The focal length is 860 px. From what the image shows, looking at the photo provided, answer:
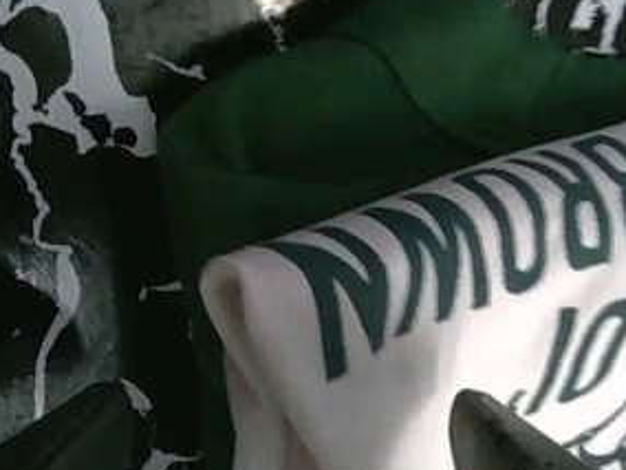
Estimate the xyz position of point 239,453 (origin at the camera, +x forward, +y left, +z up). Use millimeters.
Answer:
(144, 13, -37)

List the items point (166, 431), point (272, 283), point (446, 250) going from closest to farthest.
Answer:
point (272, 283) < point (446, 250) < point (166, 431)

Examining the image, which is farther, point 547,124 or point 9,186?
point 547,124

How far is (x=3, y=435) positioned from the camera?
15.2cm

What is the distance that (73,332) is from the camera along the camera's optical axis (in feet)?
0.500

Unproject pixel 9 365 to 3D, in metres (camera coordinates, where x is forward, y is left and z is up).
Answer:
(0.147, 0.053, -0.023)

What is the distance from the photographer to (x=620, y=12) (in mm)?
203

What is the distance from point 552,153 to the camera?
0.174 m

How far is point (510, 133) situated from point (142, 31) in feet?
0.267

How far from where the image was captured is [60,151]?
139 mm

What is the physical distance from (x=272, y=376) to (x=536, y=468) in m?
0.043

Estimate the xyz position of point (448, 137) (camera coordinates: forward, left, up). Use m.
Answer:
(0.170, -0.026, 0.019)

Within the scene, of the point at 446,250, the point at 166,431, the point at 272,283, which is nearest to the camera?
the point at 272,283

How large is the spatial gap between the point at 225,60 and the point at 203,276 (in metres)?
0.042

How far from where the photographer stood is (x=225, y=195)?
13.7cm

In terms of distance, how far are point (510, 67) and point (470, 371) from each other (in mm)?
63

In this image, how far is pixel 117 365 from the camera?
0.160m

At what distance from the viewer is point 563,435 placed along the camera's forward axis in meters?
0.195

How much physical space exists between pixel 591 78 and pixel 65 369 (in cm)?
13.1

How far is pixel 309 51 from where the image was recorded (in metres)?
0.151

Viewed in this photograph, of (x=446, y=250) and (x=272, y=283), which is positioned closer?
(x=272, y=283)

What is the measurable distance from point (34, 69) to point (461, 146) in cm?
8.3

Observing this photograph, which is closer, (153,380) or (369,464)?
(369,464)
